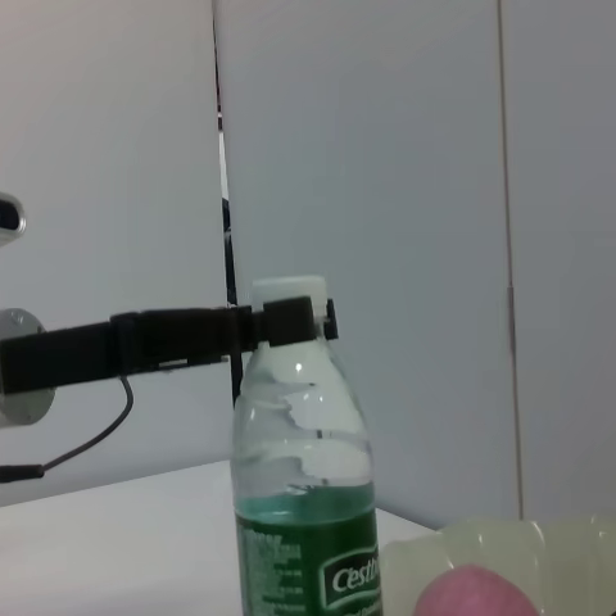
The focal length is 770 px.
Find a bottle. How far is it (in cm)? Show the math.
Position in the image: (300, 462)
Opposite edges: (232, 453), (369, 444)
Apparent size = sqrt((369 - 232)^2 + (453 - 444)^2) = 137 px
Actual size: about 5.5 cm
Depth = focal length * actual size / apparent size = 770 * 5.5 / 137 = 30.9 cm
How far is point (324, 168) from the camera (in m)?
0.735
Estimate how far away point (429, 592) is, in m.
0.410
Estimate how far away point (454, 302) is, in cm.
60.6
